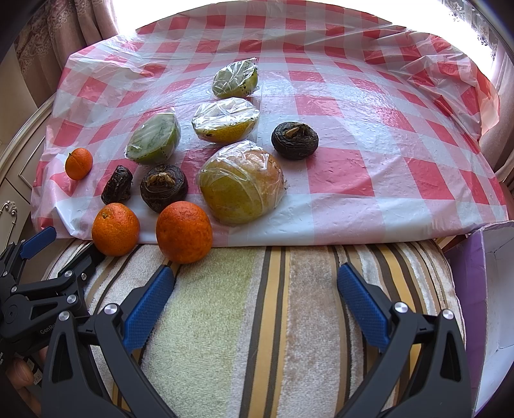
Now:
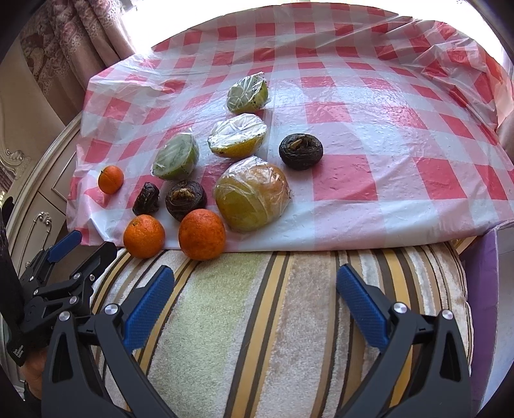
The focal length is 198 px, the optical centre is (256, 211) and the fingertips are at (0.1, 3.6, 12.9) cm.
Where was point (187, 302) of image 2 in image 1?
[174, 308]
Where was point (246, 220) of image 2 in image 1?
[238, 211]
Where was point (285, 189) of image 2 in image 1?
[281, 179]
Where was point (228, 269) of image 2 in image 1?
[220, 267]
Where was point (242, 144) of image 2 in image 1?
[233, 127]
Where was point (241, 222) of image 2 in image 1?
[232, 213]
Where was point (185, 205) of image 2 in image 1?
[164, 192]
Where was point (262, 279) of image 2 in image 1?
[261, 277]
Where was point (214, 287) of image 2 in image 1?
[206, 290]
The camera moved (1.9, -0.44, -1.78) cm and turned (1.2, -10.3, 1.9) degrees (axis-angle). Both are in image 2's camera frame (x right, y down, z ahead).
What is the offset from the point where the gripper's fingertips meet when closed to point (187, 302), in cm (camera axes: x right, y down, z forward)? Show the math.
Same point in image 1: (174, 308)
Lens distortion: large, but it has little effect on this depth
Without the rotation = (174, 308) rotated by (-1.2, 10.3, -1.9) degrees = (216, 310)
Shift in x = 216 - 187 = 29 px
Pixels from centre = 216 - 256 = -40 px
Depth = (focal length * move right - pixels from centre * move ahead) / shift = (198 * 1.9 - (-40) * (-1.78)) / 29 = (376.2 - 71.2) / 29 = 305 / 29 = 10.5 cm
Right of the camera ~ -4.2 cm
Down from the camera ~ 5.5 cm
From the fingertips = (right, down, depth) - fingertips = (-4.2, 5.5, 10.5) - (0.1, 3.6, 12.9) = (-4.3, 1.9, -2.4) cm
Between the fingers? maybe
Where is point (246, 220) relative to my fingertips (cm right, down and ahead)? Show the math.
Same point in image 1: (238, 211)
Lens distortion: small
Without the rotation = (238, 211) rotated by (-1.2, 10.3, -1.9) degrees = (274, 215)
Shift in x = 274 - 246 = 28 px
Pixels from centre = 274 - 256 = 18 px
Depth = (focal length * move right - pixels from centre * move ahead) / shift = (198 * 1.9 - 18 * (-1.78)) / 28 = (376.2 - (-32.04)) / 28 = 408.24 / 28 = 14.6 cm
Right of the camera = (x - centre x) * depth / focal length = (246 - 256) * 14.6 / 198 = -0.7 cm
Down from the camera = (y - centre y) * depth / focal length = (220 - 211) * 14.6 / 198 = 0.7 cm
From the fingertips = (right, down, depth) - fingertips = (-0.7, 0.7, 14.6) - (0.1, 3.6, 12.9) = (-0.8, -2.9, 1.7) cm
Between the fingers? no
